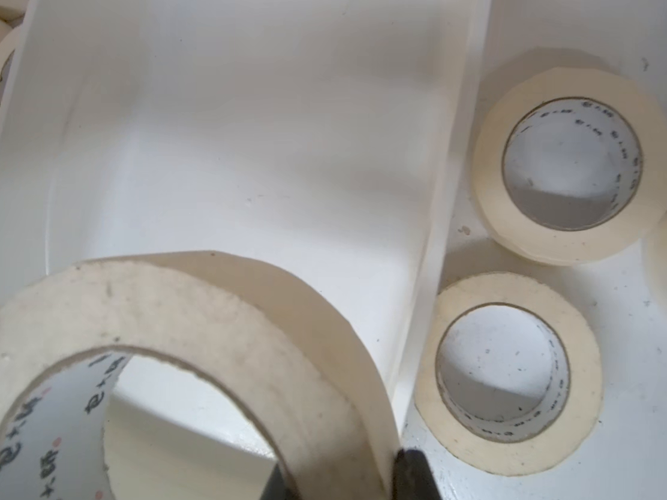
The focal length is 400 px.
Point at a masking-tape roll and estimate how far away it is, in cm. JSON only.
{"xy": [577, 108], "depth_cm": 26.8}
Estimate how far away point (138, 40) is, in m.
0.377
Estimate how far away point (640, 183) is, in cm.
24.6
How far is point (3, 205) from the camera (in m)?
0.312
